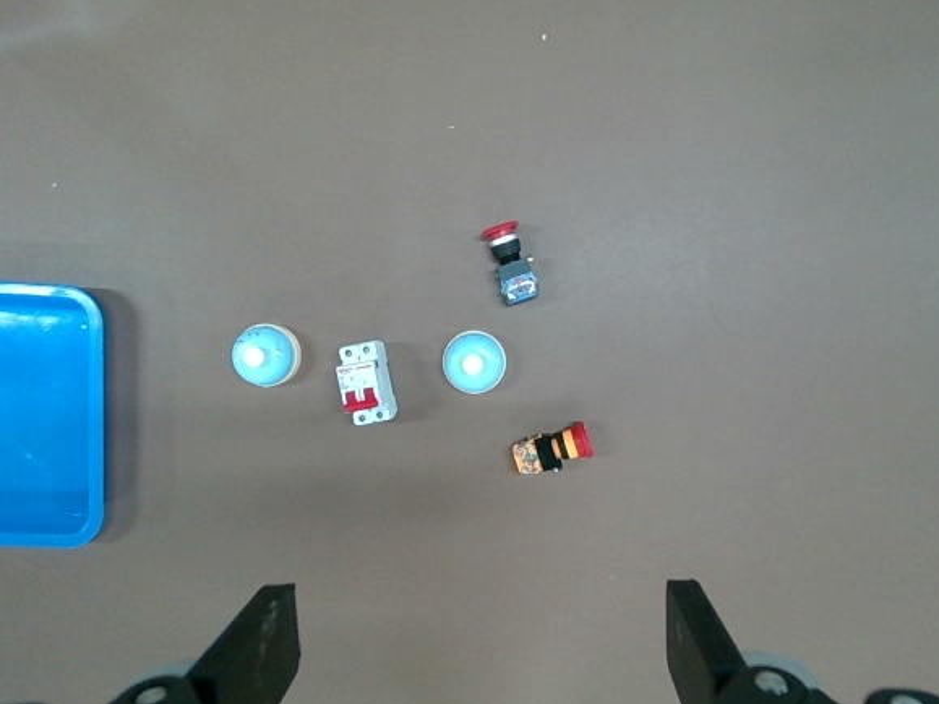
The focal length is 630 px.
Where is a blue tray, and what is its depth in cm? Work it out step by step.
Position in the image: (52, 325)
Edge pixels: (51, 286), (51, 545)
Size in the image = 545 − 286 = 259 px
True size ≈ 26.0 cm
Distance = focal length × true size / size in the image = 630 × 26.0 / 259 = 63.2 cm
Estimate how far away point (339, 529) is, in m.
0.660
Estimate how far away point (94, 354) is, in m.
0.612
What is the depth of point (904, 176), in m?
0.636
